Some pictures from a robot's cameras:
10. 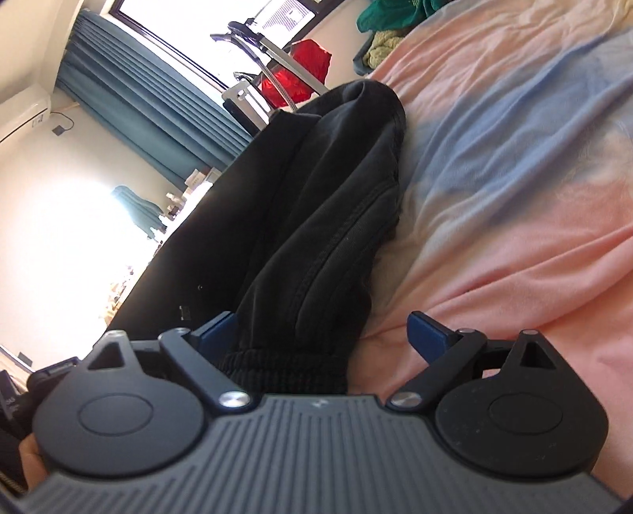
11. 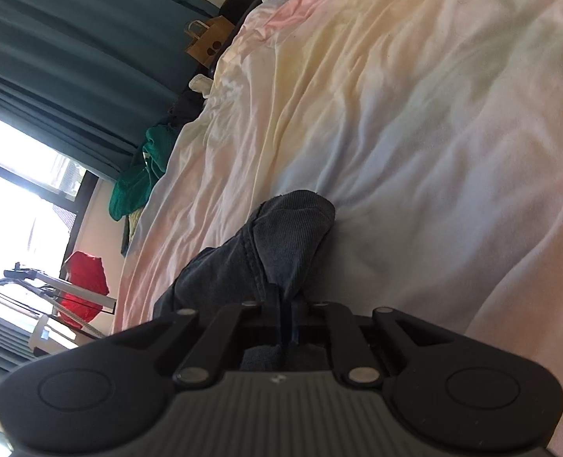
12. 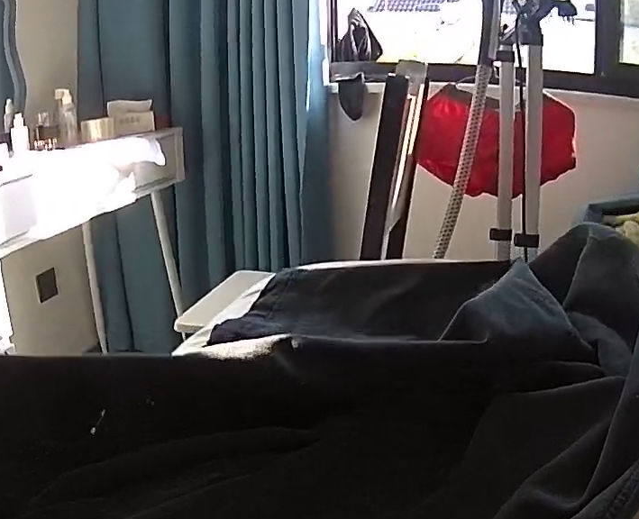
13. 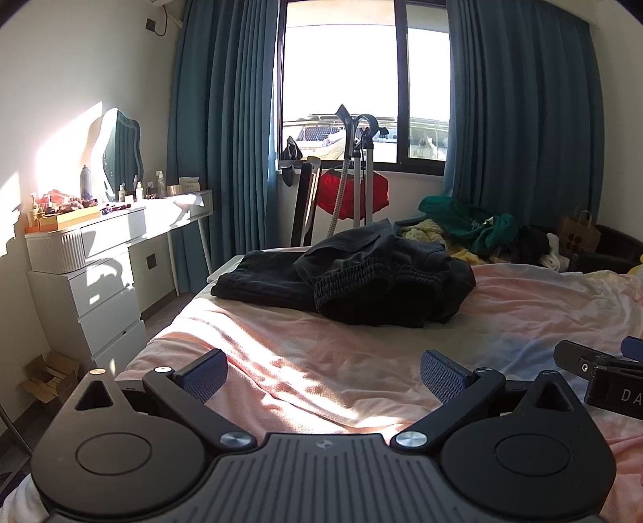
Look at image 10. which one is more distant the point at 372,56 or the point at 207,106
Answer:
The point at 207,106.
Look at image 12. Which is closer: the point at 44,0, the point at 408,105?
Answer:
The point at 408,105.
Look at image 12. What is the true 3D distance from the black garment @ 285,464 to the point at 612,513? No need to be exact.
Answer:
21cm.
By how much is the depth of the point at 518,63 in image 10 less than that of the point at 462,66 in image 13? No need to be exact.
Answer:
109cm.
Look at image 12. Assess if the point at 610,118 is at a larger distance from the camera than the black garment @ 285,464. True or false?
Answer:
True.
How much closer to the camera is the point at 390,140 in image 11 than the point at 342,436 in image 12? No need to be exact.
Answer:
27cm.
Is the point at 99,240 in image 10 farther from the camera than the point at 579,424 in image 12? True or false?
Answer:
True.
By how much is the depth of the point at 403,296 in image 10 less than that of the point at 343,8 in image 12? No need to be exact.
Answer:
189cm.
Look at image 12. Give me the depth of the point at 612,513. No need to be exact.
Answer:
34cm.
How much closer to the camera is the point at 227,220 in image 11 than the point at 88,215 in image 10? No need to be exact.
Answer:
109cm.
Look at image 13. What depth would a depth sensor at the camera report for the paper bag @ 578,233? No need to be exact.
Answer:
132cm.
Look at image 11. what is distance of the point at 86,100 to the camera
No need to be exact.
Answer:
122cm.
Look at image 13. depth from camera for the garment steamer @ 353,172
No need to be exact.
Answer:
140cm.
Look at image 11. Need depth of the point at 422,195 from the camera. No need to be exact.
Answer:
15cm.
